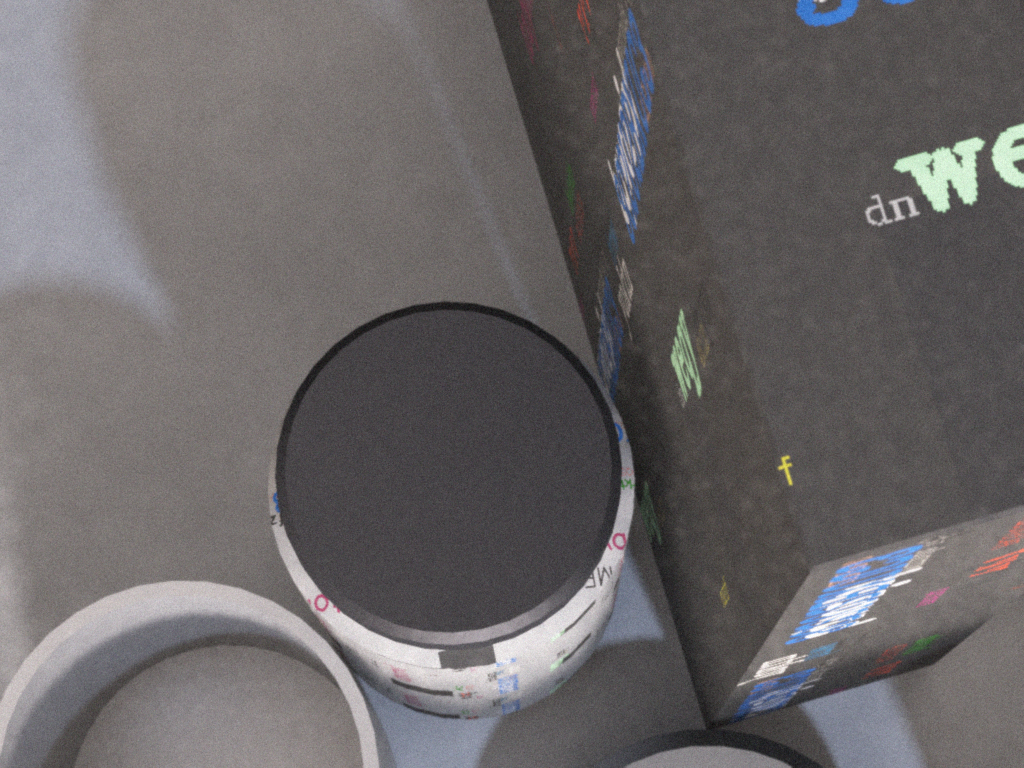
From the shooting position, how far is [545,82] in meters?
0.679

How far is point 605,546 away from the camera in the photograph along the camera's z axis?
617 millimetres

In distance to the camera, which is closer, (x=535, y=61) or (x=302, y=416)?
(x=302, y=416)

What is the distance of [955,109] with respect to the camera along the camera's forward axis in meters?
0.474

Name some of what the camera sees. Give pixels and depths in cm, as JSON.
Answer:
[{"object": "jar", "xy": [454, 507], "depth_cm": 61.3}]

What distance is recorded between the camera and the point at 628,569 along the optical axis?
76.1 centimetres

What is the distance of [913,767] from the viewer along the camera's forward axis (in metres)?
0.752

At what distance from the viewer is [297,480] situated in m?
0.614

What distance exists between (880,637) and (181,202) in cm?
23.2

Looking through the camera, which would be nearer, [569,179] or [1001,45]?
[1001,45]

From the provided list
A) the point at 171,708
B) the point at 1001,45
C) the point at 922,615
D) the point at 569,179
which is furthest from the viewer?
the point at 171,708

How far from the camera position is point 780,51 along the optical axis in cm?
47.5

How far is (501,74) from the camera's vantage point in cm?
78.2

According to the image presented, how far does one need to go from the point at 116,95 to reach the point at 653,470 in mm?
177

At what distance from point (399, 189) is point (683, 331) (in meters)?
0.245

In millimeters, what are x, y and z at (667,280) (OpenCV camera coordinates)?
(26, -17, 544)

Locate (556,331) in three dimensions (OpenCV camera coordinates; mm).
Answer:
(10, -12, 771)

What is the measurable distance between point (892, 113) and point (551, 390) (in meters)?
0.156
